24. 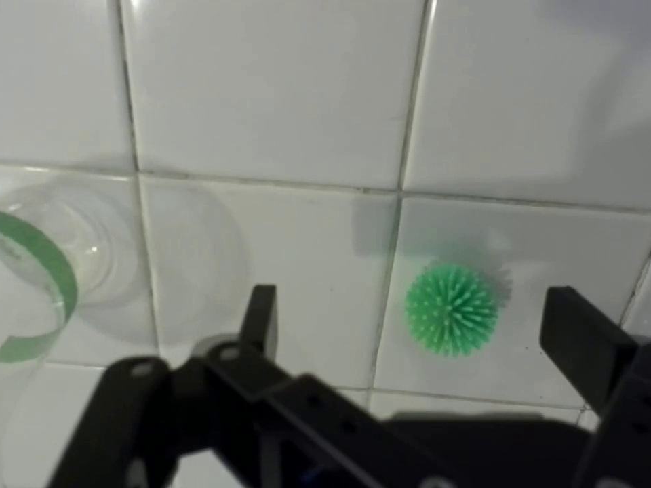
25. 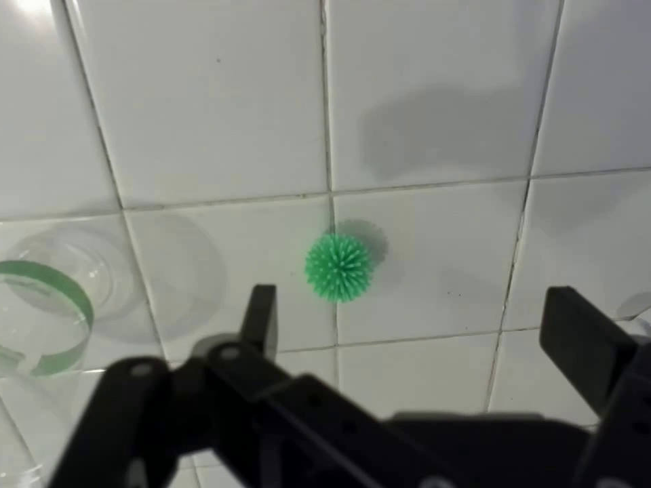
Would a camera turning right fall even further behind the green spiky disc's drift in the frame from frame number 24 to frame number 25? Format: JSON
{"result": "yes"}

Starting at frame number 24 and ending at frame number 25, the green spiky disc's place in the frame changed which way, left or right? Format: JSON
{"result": "left"}

